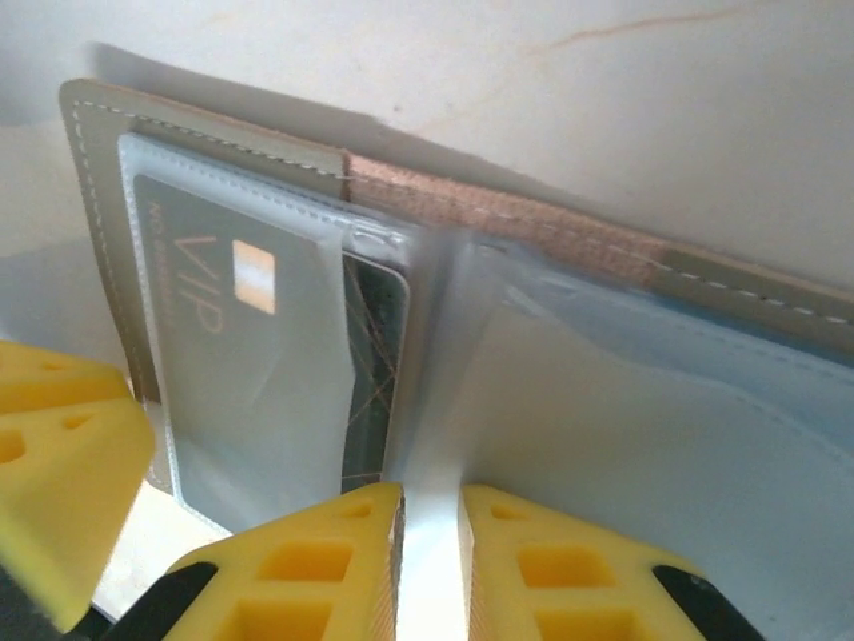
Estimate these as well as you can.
Prompt: sideways and vertical correction to aim the gripper at the black card @ column 234, row 347 (inches)?
Response: left 1.5 inches and up 0.9 inches

Prompt: how far away is the black card @ column 234, row 347 from the camera in this shot
Use inches.
Response: about 3.9 inches

